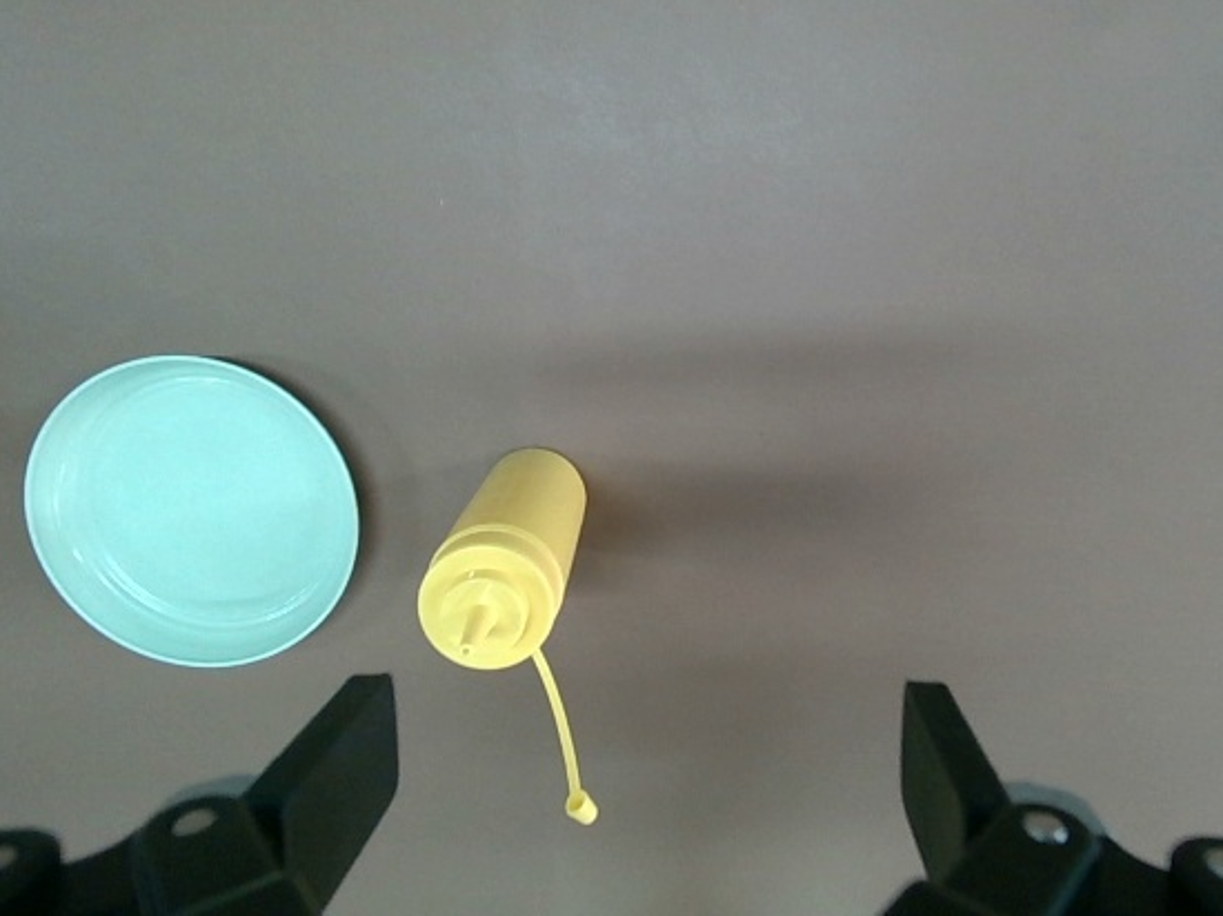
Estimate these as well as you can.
**After a quarter turn to the left, which edge would the blue plate at <192, 510> be closer to, the top or bottom?
(1) top
(2) bottom**
2

**If the photo were mistakenly rotated 180 degrees and then flipped top-to-bottom, which side of centre would the blue plate at <192, 510> be on, right or left?
(1) left
(2) right**
2

